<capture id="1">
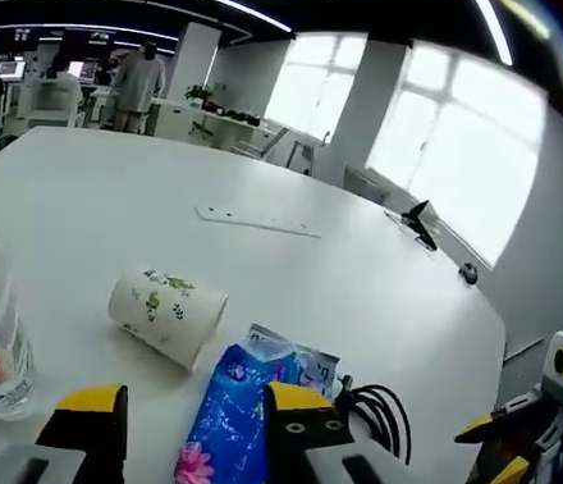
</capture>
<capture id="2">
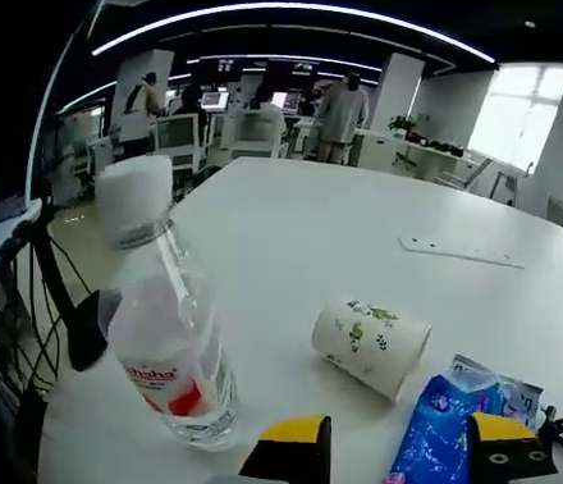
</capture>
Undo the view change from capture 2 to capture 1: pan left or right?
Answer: left
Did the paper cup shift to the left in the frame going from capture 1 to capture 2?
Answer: no
